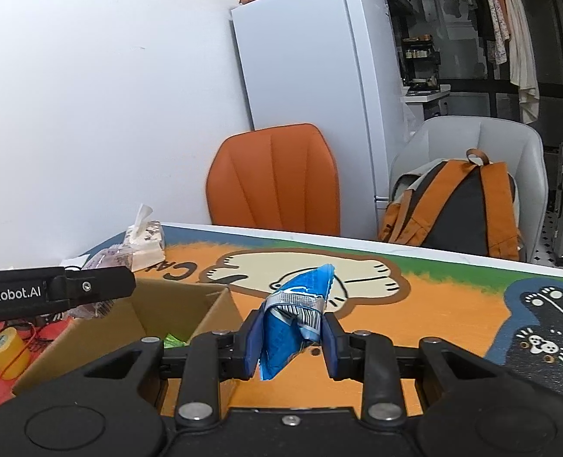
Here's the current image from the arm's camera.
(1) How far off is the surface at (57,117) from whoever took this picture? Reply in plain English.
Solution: The camera is separated from the surface at (57,117) by 69.3 centimetres.
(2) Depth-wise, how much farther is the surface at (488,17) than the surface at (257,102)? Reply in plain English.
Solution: In this image, the surface at (488,17) is behind the surface at (257,102) by roughly 34.6 centimetres.
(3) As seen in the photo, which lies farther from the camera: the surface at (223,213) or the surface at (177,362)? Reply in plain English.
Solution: Given the surface at (223,213) and the surface at (177,362), the farther one from the lens is the surface at (223,213).
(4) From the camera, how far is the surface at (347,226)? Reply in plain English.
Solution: The surface at (347,226) appears at a camera distance of 124.8 centimetres.
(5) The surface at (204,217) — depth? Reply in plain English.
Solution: From where the picture was taken, the surface at (204,217) is about 116.5 centimetres away.
